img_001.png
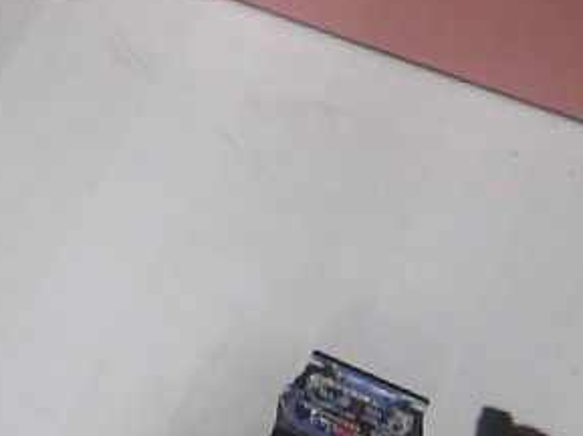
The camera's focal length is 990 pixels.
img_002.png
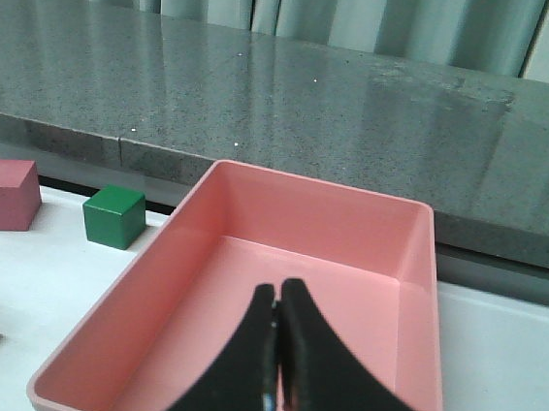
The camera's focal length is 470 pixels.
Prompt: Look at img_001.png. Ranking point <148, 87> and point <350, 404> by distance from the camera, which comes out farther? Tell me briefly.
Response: Point <148, 87>, by depth.

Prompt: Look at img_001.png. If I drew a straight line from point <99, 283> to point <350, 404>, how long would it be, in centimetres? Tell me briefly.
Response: Best guess: 8.3 cm.

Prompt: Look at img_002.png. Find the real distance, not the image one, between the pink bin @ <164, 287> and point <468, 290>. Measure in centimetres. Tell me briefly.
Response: ~33.2 cm

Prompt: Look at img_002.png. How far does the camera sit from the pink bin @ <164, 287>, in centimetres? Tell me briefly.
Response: Roughly 43.2 cm from the viewpoint.

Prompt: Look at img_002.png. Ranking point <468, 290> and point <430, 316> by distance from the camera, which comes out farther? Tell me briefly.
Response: Point <468, 290>, I'd say.

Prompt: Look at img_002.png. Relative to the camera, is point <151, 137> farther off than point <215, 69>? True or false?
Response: False

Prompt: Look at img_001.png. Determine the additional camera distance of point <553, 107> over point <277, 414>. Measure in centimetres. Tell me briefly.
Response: 7.5 cm behind.

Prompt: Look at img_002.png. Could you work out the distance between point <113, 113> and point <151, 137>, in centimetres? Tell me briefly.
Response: approx 8.4 cm

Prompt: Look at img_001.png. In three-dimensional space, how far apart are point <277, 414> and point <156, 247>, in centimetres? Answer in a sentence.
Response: I'd say 6.9 cm.

